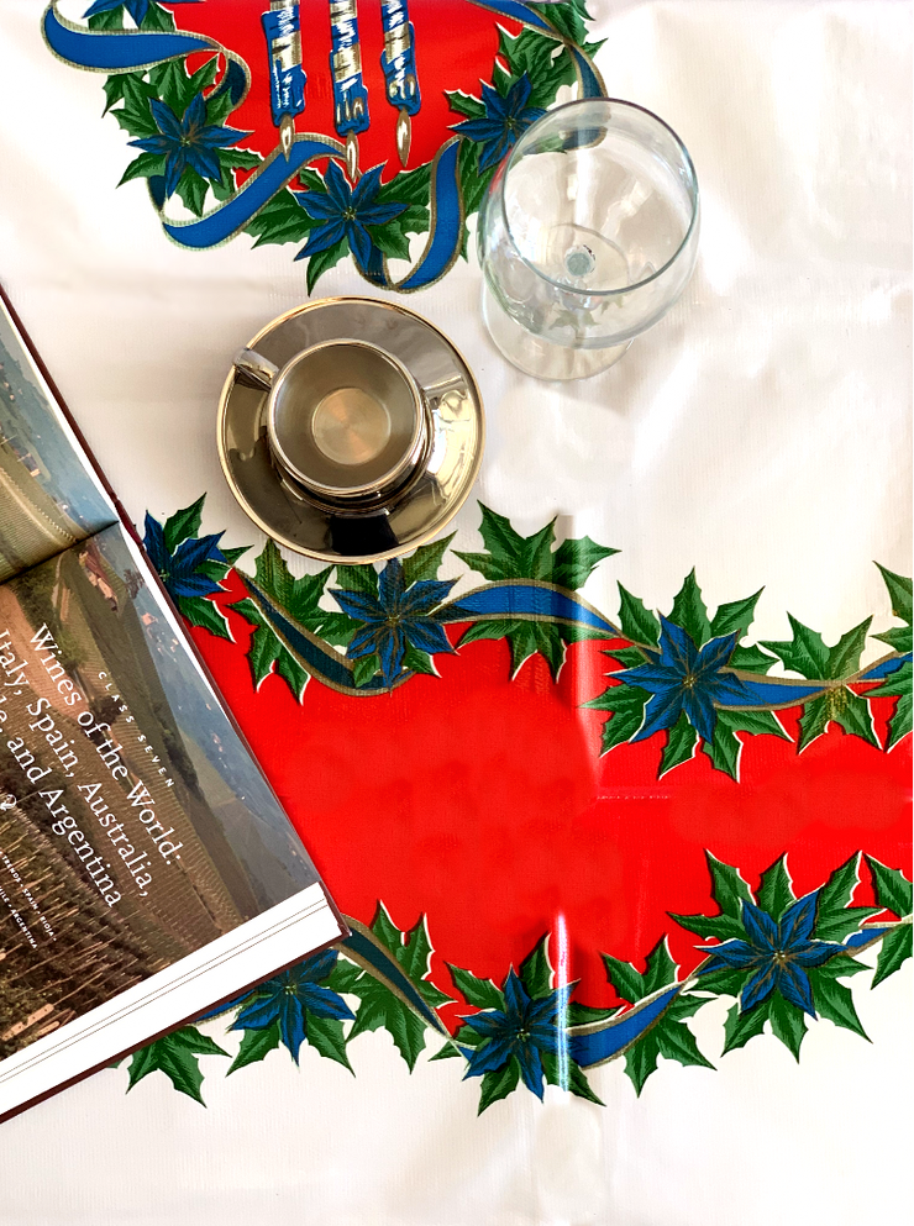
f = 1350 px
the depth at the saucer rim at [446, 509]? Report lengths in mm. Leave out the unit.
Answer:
540
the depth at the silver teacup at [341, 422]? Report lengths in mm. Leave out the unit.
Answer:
527
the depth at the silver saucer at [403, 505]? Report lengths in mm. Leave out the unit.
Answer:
536
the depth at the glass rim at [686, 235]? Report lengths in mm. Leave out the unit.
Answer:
521
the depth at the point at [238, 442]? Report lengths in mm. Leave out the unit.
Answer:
537
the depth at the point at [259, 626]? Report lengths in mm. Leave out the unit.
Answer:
552
